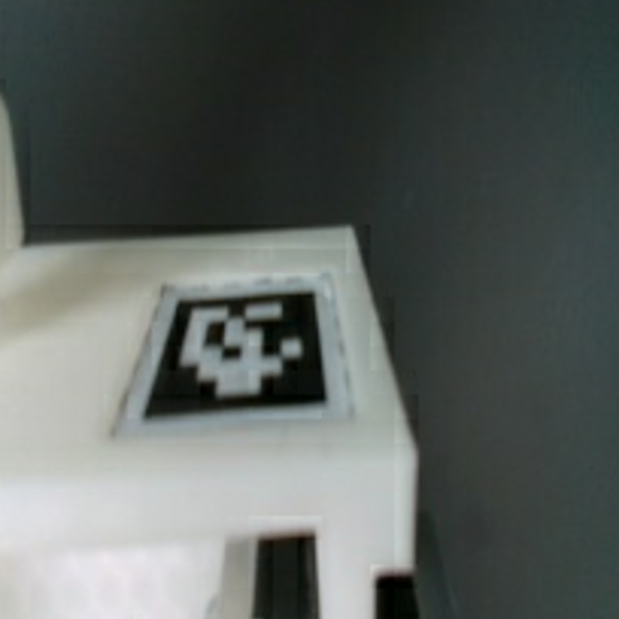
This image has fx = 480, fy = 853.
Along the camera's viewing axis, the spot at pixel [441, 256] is 14.2 centimetres out.
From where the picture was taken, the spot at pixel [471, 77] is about 13.0 centimetres away.
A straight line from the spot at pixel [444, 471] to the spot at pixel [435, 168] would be 5.8 centimetres long.
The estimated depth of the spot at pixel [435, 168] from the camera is 13.6 centimetres.
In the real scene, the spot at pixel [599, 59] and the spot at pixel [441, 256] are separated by 5.0 centimetres, point to point.
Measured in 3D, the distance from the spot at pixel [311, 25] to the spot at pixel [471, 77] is 4.4 centimetres.
